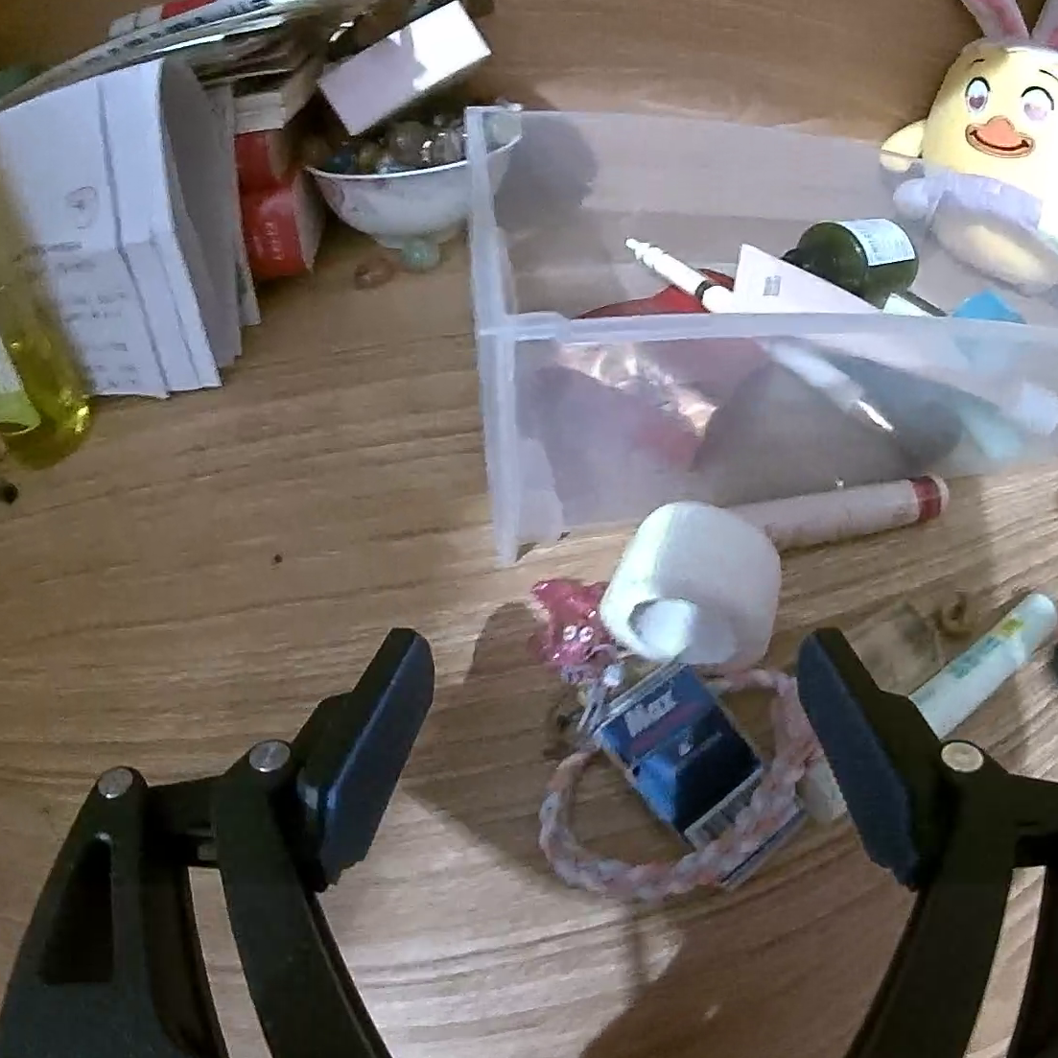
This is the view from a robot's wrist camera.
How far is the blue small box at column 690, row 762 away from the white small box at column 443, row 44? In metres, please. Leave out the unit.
0.279
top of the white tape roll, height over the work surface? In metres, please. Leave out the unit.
0.036
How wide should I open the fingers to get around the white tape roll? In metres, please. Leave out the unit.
0.037
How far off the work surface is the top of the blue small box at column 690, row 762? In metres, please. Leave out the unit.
0.016
